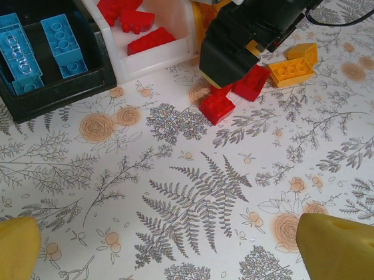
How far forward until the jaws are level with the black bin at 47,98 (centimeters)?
Roughly 20.1 centimetres.
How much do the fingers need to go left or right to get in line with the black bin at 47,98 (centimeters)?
Left: 13.0 centimetres.
